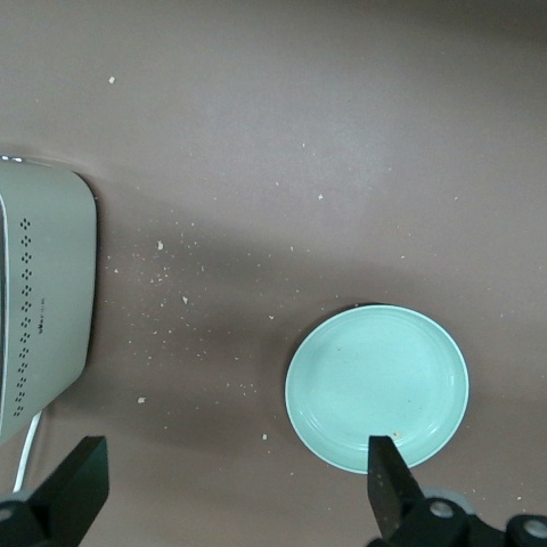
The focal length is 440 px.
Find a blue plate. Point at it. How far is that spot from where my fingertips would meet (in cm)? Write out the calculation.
Where the fingertips would meet: at (239, 445), depth: about 16.4 cm
Blue plate: at (378, 370), depth: about 49.8 cm
Forward = object depth - fingertip depth = 49.8 - 16.4 = 33.4 cm
Right of the fingertips: about 13.7 cm
Down from the fingertips: about 4.2 cm
Straight-line distance = sqrt(forward^2 + right^2 + down^2) = sqrt(33.4^2 + 13.7^2 + 4.2^2) = 36.3 cm
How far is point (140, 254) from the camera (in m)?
0.489
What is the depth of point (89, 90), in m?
0.458
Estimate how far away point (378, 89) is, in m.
0.447
